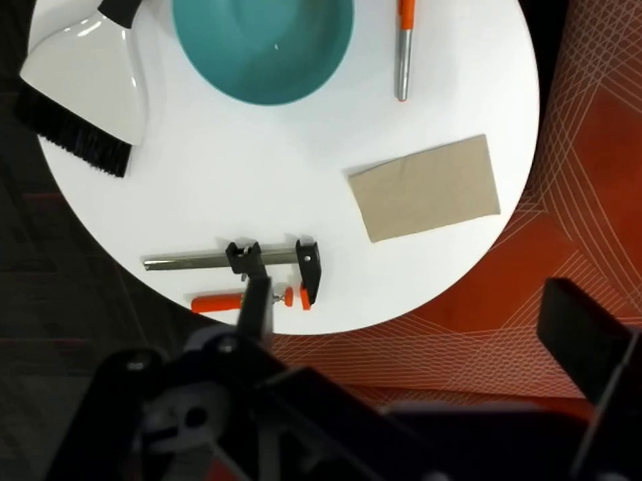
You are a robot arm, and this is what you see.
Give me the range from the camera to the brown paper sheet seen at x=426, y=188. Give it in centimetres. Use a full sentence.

The camera is separated from the brown paper sheet seen at x=426, y=188 by 61.3 cm.

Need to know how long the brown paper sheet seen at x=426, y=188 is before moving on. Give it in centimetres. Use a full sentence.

The length of the brown paper sheet seen at x=426, y=188 is about 16.6 cm.

